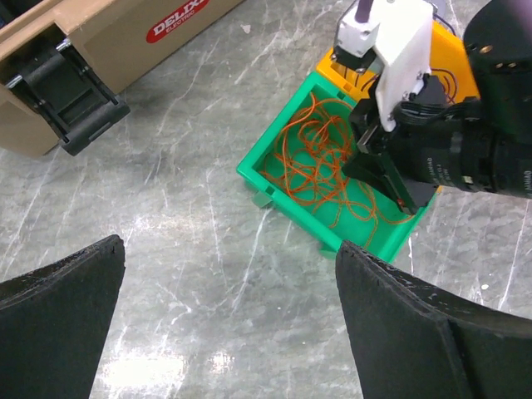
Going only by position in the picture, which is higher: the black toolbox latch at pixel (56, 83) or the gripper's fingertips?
The black toolbox latch at pixel (56, 83)
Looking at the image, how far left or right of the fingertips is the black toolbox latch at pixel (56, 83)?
Left by 124 mm
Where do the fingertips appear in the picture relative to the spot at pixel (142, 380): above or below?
Above
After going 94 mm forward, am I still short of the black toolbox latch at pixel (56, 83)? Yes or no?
Yes
